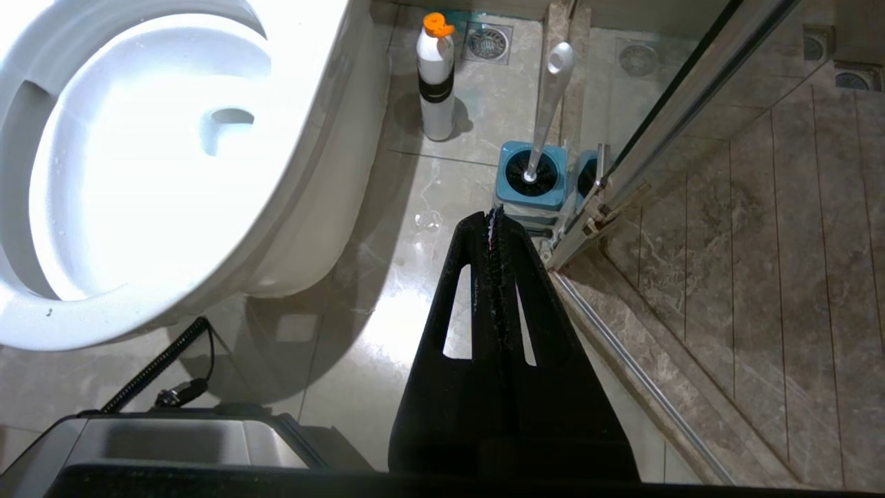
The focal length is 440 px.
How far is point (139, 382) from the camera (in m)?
0.756
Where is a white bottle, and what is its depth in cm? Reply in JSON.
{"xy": [434, 47], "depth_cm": 65.2}
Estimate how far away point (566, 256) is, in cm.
64.8
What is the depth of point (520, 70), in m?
0.908
